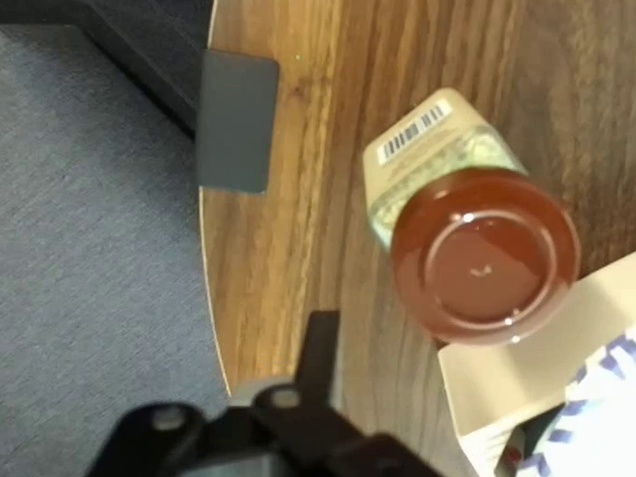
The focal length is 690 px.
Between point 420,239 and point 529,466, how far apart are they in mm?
94

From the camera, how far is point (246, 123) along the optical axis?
0.256 metres

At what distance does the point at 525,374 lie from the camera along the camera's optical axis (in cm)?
24.2

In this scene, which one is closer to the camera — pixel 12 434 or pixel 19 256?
pixel 19 256

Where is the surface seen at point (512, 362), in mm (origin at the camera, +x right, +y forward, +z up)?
(73, 252, -47)

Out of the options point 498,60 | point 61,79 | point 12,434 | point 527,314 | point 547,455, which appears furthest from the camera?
point 12,434

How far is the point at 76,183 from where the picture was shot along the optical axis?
3.093 feet

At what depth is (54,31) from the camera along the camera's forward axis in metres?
1.060

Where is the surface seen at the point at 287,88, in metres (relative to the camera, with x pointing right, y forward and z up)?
(-0.011, 0.252, 0.054)

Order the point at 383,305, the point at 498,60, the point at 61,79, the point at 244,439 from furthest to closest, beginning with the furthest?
1. the point at 61,79
2. the point at 383,305
3. the point at 498,60
4. the point at 244,439

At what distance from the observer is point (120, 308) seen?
991 millimetres

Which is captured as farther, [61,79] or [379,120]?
[61,79]

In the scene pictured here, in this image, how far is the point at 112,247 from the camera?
96.6 centimetres

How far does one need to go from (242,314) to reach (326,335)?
0.483 feet

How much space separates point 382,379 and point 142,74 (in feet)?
3.592

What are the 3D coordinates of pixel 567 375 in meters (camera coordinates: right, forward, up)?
(0.085, 0.227, -0.047)

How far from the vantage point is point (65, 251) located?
967mm

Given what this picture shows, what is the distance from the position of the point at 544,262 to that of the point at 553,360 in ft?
0.258

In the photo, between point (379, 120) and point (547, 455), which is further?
point (379, 120)

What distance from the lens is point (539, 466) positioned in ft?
0.693

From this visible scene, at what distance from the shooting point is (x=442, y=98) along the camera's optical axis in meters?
0.234

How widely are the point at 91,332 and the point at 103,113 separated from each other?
307 millimetres

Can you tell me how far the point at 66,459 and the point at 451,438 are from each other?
3.045ft
